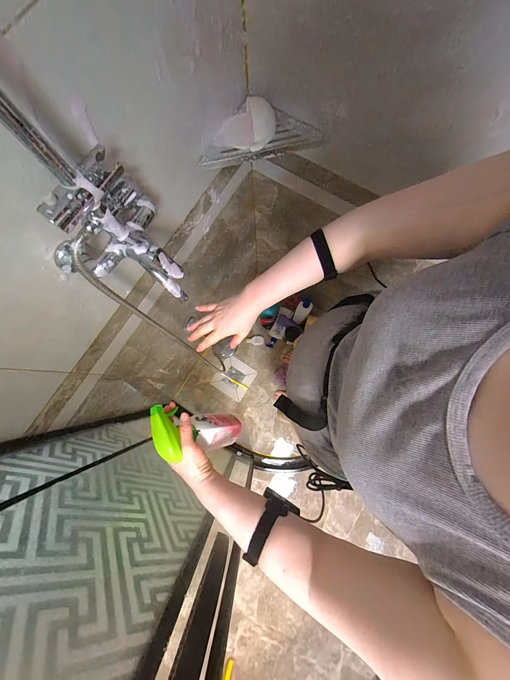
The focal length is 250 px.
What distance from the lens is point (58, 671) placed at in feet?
0.960

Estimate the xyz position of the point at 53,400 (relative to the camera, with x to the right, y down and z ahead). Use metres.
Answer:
(-0.490, 0.146, 0.602)

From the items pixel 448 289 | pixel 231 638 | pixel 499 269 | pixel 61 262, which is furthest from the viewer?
pixel 231 638

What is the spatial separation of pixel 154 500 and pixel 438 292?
30.11 inches

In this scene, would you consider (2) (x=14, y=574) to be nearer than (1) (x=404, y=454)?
No

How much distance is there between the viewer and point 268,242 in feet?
3.950

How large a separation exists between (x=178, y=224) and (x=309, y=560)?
738mm

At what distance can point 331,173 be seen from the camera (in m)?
0.665

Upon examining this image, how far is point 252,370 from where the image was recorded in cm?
153.6

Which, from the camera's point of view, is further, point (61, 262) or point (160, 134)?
point (160, 134)

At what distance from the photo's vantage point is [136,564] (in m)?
0.464

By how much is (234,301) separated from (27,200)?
324mm

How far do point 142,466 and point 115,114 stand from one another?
835 millimetres

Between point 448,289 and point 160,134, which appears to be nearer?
point 448,289

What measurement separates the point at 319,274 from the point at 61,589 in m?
0.621

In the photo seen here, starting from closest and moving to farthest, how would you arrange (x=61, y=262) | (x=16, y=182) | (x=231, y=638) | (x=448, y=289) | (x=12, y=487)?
(x=448, y=289), (x=16, y=182), (x=61, y=262), (x=12, y=487), (x=231, y=638)

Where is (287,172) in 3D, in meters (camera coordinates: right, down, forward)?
(0.100, -0.512, 0.758)

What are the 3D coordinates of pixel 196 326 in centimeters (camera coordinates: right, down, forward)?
(-12.8, -2.9, 54.1)

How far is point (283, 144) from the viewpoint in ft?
1.930

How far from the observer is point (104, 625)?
35.2 cm

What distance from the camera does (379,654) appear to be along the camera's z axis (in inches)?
8.72

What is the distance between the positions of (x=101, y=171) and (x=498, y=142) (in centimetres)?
73.0

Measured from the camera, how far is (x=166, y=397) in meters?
1.375
